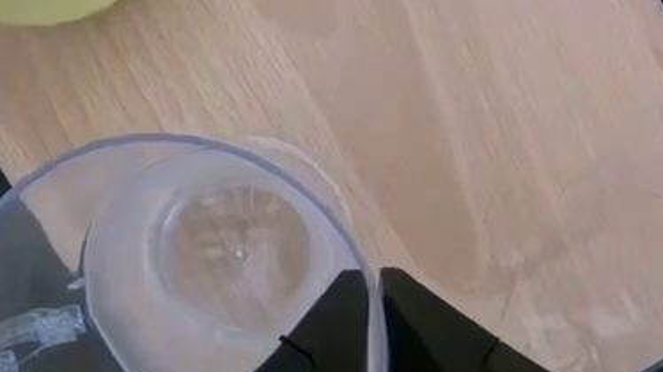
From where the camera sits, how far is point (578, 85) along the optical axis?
6.77 inches

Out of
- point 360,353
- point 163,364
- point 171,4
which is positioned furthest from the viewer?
point 171,4

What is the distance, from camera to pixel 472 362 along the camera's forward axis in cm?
6.8

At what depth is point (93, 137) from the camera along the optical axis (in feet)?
0.567

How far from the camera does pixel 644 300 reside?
17.6cm

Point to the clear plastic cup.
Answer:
[197,254]

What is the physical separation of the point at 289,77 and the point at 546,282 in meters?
0.099

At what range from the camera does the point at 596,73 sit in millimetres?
172

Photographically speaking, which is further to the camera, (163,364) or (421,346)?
(163,364)

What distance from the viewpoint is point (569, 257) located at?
175 millimetres

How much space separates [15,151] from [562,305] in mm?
175

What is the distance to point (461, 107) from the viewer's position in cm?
17.1

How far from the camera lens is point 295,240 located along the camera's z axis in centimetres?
16.3

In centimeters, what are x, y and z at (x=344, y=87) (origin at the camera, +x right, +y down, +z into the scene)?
(0.4, -2.9, 17.0)

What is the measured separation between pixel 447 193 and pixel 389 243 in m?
0.023

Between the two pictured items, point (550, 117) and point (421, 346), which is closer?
point (421, 346)

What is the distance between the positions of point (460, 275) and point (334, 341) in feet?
0.354

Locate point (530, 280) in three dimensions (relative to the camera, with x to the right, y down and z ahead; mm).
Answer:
(61, 29, 175)
